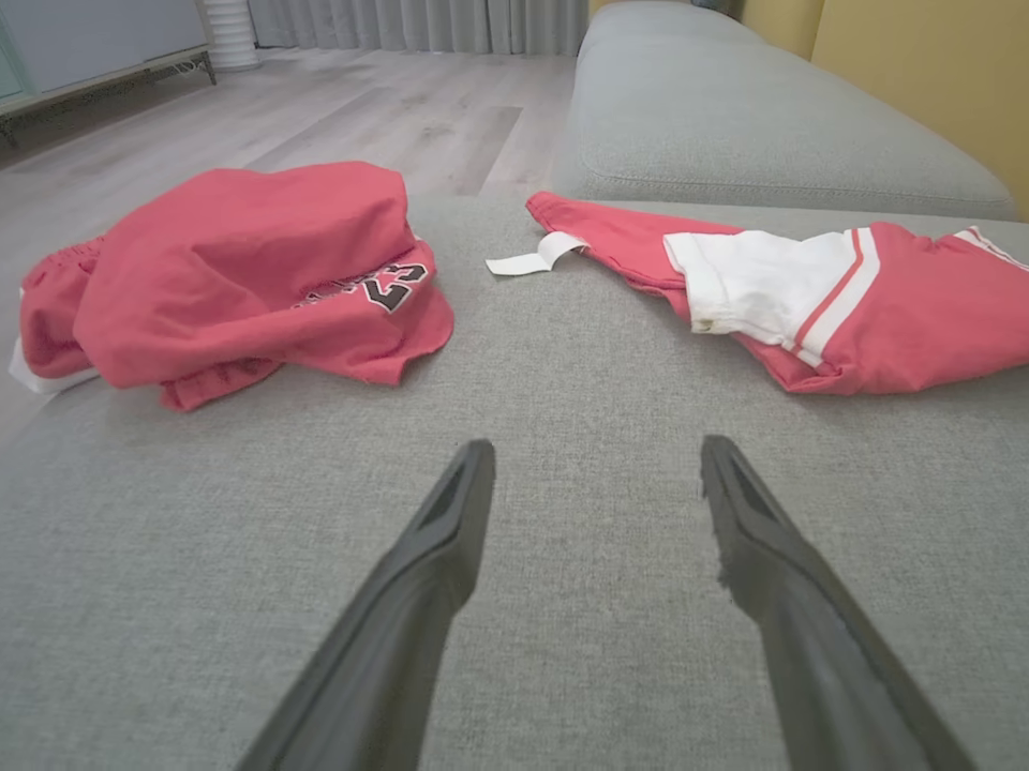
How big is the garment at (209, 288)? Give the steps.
Actual size ≈ 19.3 cm
Endpoints: (20, 313), (434, 260)
Apparent size = √((434 - 20)² + (313 - 260)²) = 417 px
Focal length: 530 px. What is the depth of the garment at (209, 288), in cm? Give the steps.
Distance = focal length · actual size / apparent size = 530 · 19.3 / 417 = 24.5 cm
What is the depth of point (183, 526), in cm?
18.4
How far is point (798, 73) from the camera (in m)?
0.967
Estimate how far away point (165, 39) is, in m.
2.085
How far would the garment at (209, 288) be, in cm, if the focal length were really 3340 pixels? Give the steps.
Distance = focal length · actual size / apparent size = 3340 · 19.3 / 417 = 154.6 cm
